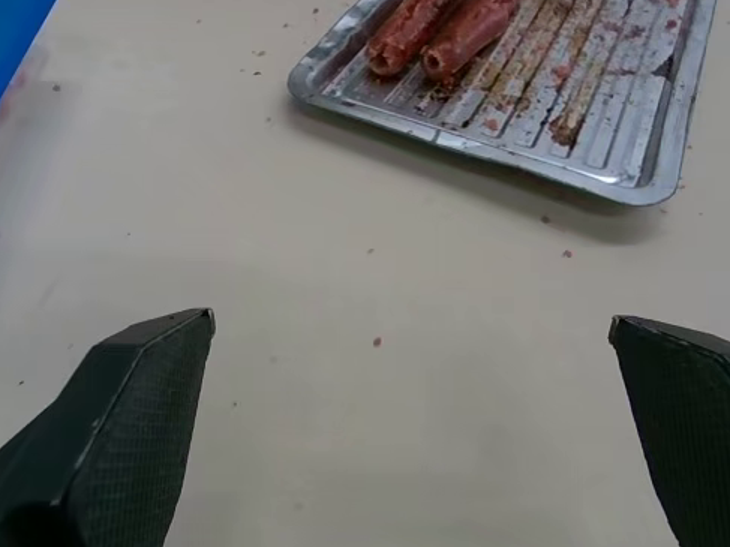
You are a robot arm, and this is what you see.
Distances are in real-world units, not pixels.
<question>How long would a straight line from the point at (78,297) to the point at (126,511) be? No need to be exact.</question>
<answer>11 centimetres</answer>
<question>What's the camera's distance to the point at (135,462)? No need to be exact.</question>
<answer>7 centimetres</answer>
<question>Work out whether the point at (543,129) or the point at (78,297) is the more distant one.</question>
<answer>The point at (543,129)</answer>
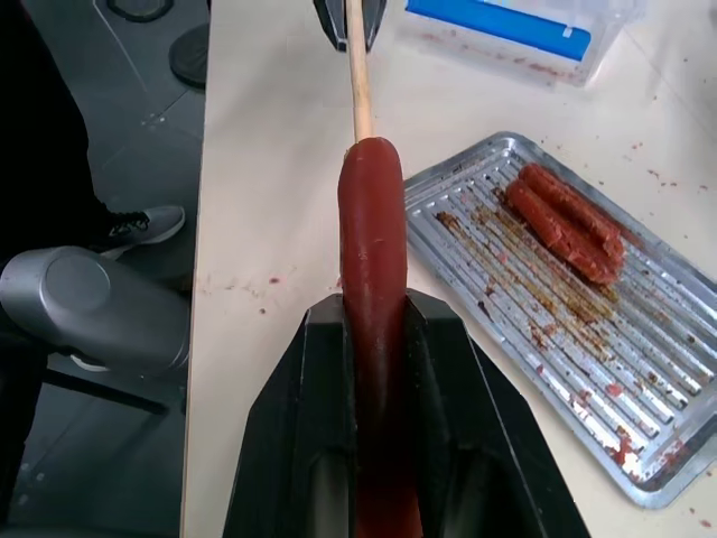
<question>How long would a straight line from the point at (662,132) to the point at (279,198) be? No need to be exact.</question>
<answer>30 centimetres</answer>
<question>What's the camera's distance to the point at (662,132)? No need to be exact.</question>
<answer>34 centimetres</answer>
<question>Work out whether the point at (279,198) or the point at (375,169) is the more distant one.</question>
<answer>The point at (279,198)</answer>
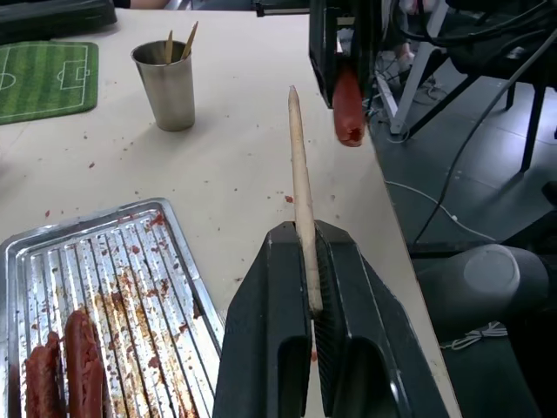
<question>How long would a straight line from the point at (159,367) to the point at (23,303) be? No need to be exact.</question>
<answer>12 centimetres</answer>
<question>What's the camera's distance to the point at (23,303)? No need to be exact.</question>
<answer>25 centimetres</answer>
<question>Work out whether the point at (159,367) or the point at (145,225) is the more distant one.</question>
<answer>The point at (145,225)</answer>
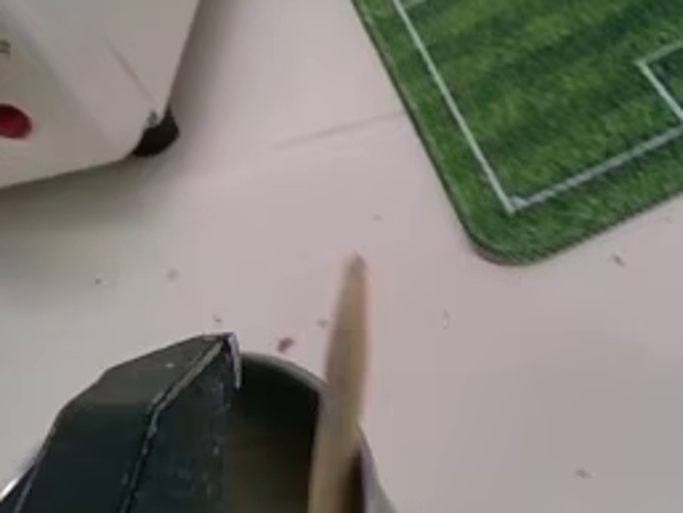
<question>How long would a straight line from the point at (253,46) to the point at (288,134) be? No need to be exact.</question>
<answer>5 centimetres</answer>
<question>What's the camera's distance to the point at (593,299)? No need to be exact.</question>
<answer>24 centimetres</answer>
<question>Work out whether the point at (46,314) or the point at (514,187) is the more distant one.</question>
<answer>The point at (46,314)</answer>
